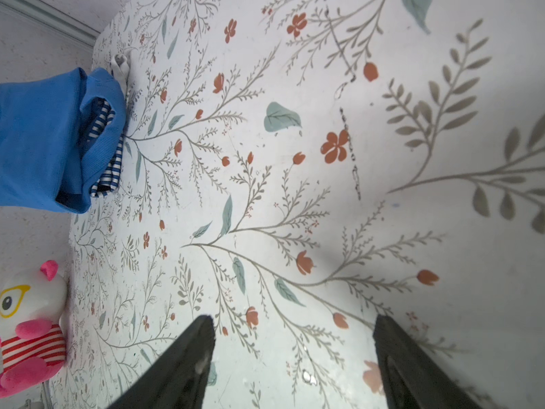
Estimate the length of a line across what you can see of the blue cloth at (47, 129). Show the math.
True size ≈ 17.1 cm
Opposite edges: (47, 79), (47, 209)
Size in the image = 209 - 79 = 130 px
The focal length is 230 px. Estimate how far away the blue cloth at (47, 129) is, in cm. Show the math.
Distance = focal length · true size / size in the image = 230 · 17.1 / 130 = 30.3 cm
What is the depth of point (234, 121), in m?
0.172
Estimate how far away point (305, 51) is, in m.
0.136
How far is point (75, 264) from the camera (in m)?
0.434
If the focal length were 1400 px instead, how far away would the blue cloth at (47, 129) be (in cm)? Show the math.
Distance = focal length · true size / size in the image = 1400 · 17.1 / 130 = 184.2 cm
